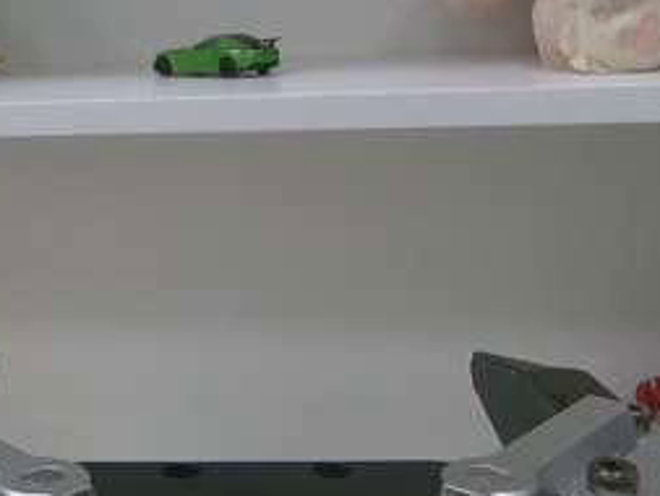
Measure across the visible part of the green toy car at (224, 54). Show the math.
Physical size: about 7.9 cm
Edge pixels: (154, 57), (279, 53)
Size in pixels = sqrt((279 - 154)^2 + (57 - 53)^2) = 125 px
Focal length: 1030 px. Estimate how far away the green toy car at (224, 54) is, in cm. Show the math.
Depth = focal length * physical size / size in pixels = 1030 * 7.9 / 125 = 65.1 cm
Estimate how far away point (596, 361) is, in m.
0.731
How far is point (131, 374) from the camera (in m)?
0.809
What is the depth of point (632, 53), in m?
0.515
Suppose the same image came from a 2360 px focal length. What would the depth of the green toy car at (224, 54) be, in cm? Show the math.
Depth = focal length * physical size / size in pixels = 2360 * 7.9 / 125 = 149.2 cm
